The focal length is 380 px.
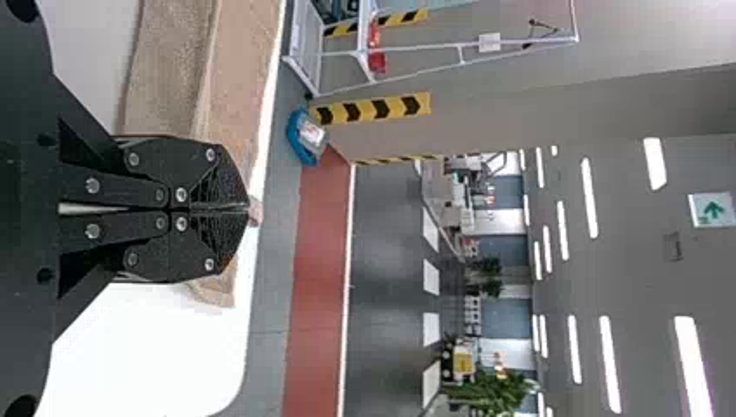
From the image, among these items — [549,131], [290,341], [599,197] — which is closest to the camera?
[290,341]

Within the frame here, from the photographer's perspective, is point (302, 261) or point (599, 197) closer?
point (302, 261)

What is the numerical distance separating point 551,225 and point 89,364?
10.249 metres

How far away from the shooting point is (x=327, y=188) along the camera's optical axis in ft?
9.018

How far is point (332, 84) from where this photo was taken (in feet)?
8.039

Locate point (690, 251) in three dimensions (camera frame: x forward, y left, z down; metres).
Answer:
(3.072, -2.602, 0.363)

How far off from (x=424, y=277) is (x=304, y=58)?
16.613 ft

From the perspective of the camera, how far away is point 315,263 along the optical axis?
8.202ft

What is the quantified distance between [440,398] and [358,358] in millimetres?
4966

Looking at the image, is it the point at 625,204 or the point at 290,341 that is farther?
the point at 625,204

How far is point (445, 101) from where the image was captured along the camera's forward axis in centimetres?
222.2

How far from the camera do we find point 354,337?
3.162 meters

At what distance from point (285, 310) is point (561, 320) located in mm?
8268

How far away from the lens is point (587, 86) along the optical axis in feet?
6.563

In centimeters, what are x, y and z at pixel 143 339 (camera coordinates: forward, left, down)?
(32.9, 20.3, 11.7)

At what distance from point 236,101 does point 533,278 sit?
556.00 inches

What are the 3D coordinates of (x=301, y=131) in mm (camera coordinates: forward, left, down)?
(2213, 426, -445)

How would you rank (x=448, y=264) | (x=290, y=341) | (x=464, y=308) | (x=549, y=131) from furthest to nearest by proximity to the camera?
1. (x=464, y=308)
2. (x=448, y=264)
3. (x=549, y=131)
4. (x=290, y=341)

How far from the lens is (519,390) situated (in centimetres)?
822.6

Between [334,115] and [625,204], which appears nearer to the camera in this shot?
[334,115]

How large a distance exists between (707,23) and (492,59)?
3.382 feet

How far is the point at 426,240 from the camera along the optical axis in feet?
23.578

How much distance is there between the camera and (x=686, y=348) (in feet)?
10.263
